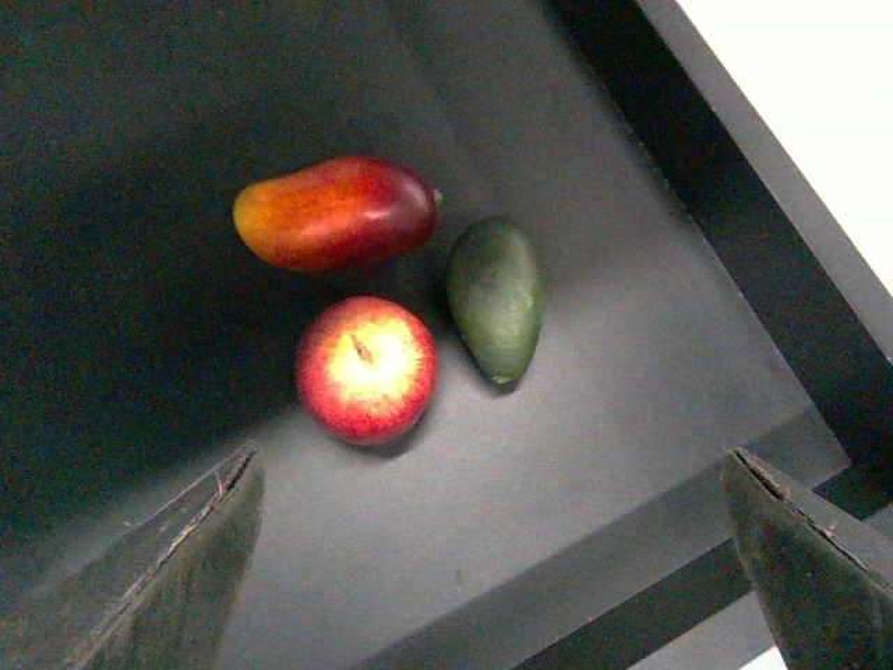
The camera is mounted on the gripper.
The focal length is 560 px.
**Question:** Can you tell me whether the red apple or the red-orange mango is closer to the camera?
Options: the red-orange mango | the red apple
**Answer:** the red apple

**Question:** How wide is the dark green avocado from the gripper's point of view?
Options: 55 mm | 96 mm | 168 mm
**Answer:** 55 mm

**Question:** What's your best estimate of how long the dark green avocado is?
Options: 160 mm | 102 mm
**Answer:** 102 mm

